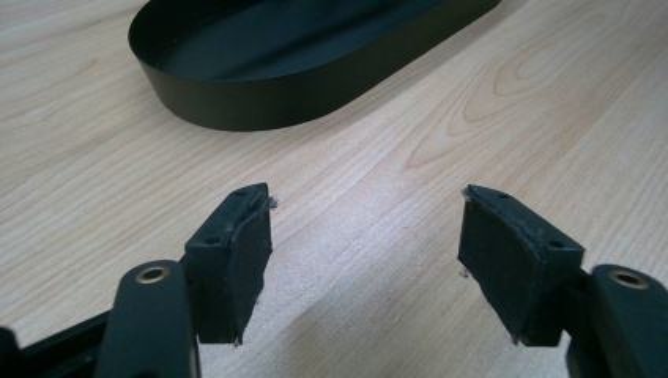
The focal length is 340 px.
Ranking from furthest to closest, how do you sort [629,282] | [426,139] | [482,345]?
[426,139], [482,345], [629,282]

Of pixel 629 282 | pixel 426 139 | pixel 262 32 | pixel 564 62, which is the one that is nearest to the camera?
pixel 629 282

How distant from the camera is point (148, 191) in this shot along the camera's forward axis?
157 mm

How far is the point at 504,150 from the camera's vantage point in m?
0.161

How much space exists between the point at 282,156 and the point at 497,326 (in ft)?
0.373

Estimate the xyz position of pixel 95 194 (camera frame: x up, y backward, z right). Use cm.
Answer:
(-0.2, -15.8, -11.1)

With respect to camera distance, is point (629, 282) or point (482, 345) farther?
point (482, 345)

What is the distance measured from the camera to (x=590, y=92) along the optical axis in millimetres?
184

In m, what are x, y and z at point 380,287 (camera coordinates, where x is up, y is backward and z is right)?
(-0.035, -0.123, 0.017)

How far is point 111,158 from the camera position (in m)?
0.173

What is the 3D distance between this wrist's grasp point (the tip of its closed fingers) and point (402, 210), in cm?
3.5

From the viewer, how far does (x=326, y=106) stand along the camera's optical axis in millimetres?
180

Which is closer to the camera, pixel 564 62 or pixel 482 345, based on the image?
pixel 482 345

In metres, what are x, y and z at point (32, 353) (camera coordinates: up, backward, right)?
(-0.027, -0.055, -0.049)

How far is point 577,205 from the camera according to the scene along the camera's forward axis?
140mm

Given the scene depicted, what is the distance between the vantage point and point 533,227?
0.236 feet

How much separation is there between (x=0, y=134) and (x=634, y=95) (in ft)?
1.133

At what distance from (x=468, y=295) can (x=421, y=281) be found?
0.054 ft

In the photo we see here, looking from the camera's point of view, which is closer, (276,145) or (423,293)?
(423,293)

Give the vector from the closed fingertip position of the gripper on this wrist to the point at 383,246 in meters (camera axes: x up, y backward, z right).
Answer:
(-0.015, -0.020, 0.010)

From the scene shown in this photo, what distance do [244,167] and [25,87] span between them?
0.572 feet

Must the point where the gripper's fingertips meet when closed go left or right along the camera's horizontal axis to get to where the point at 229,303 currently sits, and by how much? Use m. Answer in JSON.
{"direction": "left", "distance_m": 0.031}

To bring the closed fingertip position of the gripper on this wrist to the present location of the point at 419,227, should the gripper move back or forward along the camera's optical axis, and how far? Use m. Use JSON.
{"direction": "forward", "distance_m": 0.024}

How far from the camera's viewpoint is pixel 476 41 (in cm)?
22.2

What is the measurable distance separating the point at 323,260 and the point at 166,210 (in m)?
0.075

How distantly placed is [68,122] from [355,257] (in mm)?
183

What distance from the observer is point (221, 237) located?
0.233 ft
